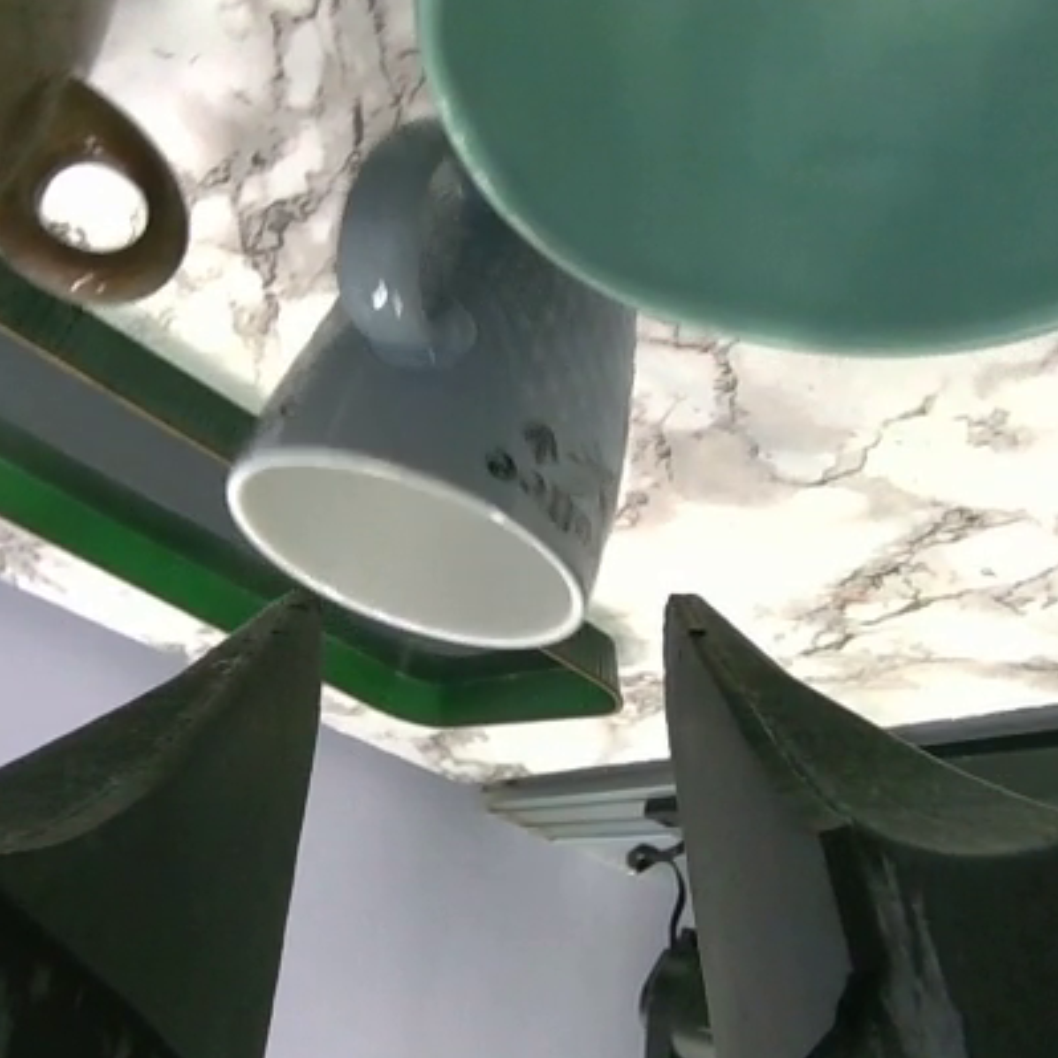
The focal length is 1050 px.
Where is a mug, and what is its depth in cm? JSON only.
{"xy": [430, 468], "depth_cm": 16.1}
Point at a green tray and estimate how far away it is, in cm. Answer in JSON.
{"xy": [11, 412], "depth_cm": 40.6}
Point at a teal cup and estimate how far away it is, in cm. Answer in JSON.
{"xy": [836, 96], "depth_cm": 15.9}
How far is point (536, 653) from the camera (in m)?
0.462
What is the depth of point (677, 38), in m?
0.156
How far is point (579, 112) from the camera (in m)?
0.148
